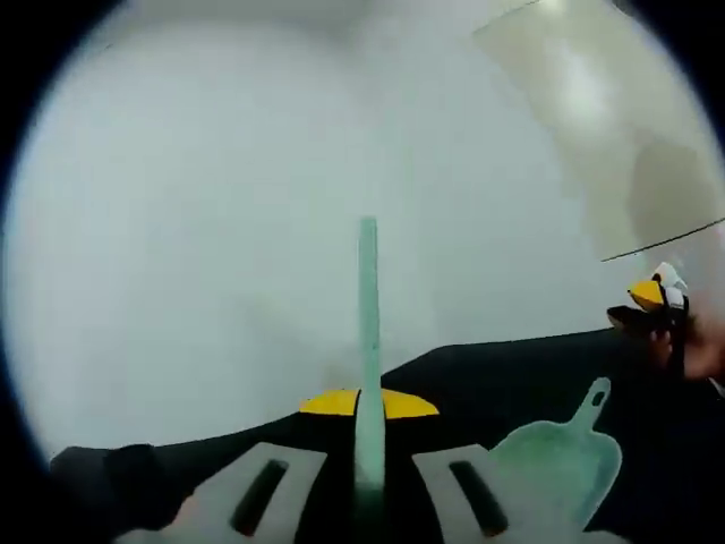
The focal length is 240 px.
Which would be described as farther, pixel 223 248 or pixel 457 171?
pixel 457 171

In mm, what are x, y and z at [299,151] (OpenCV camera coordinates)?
(-195, -355, 577)

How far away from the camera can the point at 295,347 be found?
48.4 centimetres

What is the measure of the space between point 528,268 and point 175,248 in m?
0.795

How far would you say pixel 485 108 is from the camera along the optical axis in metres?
0.468

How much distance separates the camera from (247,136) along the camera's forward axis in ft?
1.611

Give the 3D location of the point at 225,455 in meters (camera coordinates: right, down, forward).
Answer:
(-0.240, 0.294, 0.262)

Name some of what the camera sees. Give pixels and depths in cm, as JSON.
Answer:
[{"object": "black tabletop", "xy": [499, 368], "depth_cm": 40.5}]

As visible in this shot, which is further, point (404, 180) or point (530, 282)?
point (404, 180)

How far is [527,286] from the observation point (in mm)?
499

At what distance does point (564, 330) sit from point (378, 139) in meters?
0.841

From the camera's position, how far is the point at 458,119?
544 millimetres

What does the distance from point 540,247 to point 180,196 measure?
0.831 meters

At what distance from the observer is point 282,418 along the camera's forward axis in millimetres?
419

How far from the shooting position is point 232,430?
359 mm

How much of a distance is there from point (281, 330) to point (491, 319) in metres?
0.535

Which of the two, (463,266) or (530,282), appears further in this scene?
(463,266)

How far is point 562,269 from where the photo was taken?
0.419 m
